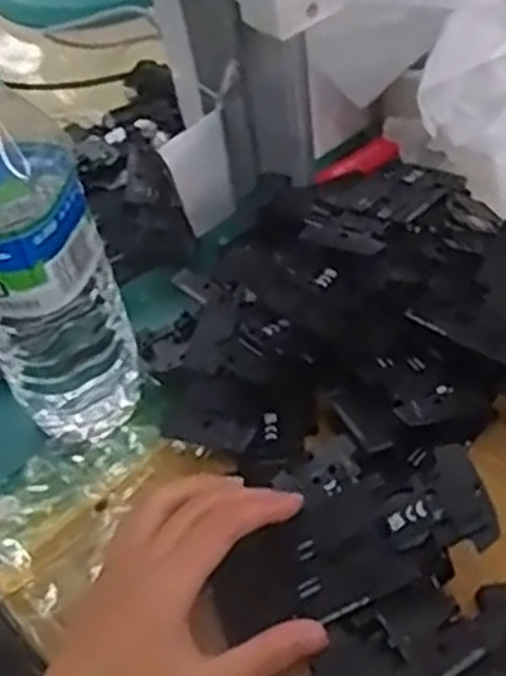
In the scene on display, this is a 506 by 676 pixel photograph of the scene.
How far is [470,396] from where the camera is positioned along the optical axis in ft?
1.372

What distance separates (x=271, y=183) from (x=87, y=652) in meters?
0.275

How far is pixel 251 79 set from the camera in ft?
1.595

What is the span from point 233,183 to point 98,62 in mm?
261

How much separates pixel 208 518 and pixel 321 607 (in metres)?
0.060

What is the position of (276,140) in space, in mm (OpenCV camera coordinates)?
(14, -120, 529)

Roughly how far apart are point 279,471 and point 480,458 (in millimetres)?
99

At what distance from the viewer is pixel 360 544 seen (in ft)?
1.265

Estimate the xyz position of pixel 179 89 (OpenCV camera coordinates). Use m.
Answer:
(-0.048, -0.164, 0.575)

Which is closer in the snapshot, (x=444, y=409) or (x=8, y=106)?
(x=444, y=409)

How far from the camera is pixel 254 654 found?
1.205 ft

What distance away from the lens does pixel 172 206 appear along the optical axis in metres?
0.559

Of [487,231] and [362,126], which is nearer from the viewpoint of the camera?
[487,231]

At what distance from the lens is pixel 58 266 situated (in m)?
0.394

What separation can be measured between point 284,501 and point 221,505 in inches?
1.15

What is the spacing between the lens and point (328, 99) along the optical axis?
57.5cm

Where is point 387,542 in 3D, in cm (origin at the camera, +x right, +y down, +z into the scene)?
(5.7, 8.5, 38.0)

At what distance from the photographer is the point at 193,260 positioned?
21.28 inches

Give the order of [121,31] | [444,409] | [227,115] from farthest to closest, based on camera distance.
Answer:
[121,31], [227,115], [444,409]

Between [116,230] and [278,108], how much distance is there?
0.127 metres

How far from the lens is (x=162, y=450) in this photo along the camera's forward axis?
18.60 inches

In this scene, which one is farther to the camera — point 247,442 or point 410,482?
point 247,442

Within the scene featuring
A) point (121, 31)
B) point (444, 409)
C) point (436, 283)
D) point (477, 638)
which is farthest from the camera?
point (121, 31)
